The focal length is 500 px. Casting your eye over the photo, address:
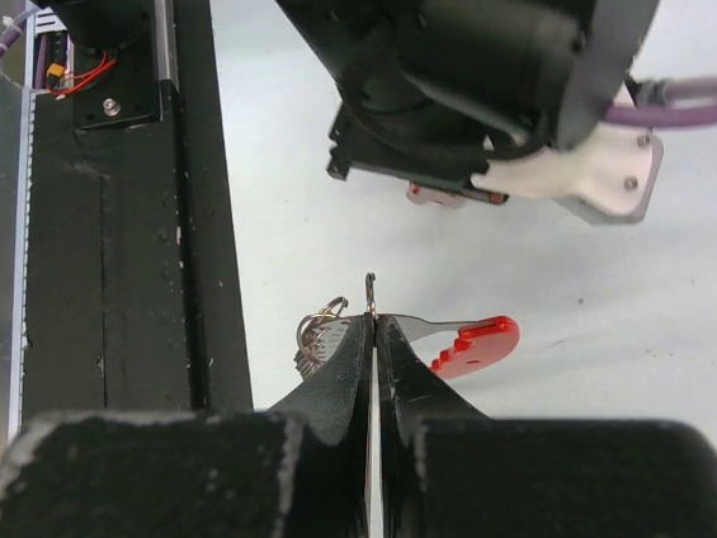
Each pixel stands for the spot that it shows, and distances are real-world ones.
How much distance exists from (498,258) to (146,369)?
270 millimetres

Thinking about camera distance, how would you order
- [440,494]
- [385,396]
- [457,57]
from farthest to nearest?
[457,57] > [385,396] > [440,494]

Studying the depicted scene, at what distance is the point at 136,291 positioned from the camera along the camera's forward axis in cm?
37.9

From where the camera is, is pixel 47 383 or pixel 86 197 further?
pixel 86 197

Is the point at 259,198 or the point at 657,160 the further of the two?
the point at 259,198

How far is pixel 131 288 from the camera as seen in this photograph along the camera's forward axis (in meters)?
0.380

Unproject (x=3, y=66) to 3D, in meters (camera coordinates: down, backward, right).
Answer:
(-0.183, -0.458, -0.320)

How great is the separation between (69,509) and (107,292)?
1.272 ft

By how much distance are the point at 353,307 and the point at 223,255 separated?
11.2 centimetres

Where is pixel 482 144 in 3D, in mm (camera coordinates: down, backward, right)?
(-56, -220, 56)

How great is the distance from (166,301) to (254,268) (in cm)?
6.9

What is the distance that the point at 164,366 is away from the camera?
0.361m

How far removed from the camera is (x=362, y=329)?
13.0cm

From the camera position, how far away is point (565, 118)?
0.417 feet

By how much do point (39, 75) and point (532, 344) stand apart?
47.7 centimetres

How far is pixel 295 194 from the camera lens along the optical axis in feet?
1.314

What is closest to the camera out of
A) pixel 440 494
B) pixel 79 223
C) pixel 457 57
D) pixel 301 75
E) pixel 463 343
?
pixel 440 494

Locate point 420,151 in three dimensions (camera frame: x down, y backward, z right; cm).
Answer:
(-5.3, -22.3, 2.8)

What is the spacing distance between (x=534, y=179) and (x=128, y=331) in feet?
0.999

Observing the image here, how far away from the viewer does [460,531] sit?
3.0cm

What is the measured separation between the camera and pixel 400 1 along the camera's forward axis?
13.8 cm

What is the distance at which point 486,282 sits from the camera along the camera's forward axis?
0.368 meters

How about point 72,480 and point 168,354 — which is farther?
point 168,354
